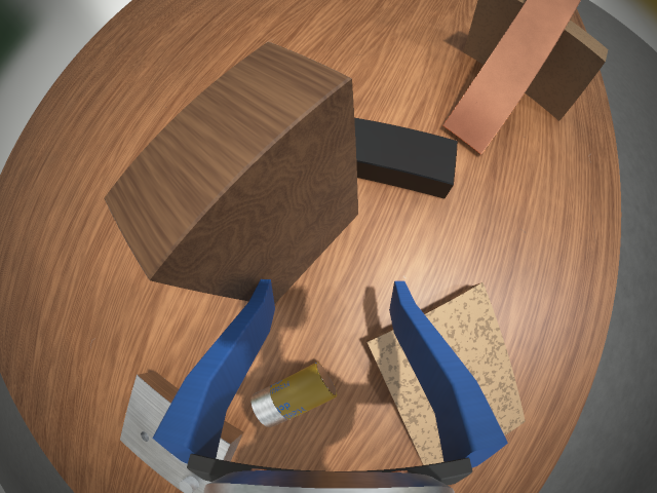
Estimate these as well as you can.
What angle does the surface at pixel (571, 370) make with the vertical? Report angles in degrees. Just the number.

90

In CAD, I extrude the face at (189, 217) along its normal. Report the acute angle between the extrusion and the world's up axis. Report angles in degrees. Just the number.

2

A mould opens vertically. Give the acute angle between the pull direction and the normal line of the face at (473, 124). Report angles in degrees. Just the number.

38

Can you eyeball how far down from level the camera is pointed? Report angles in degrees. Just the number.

74

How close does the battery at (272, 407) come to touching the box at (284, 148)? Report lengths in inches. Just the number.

1.9

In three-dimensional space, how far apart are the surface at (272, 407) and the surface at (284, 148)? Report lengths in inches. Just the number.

5.8

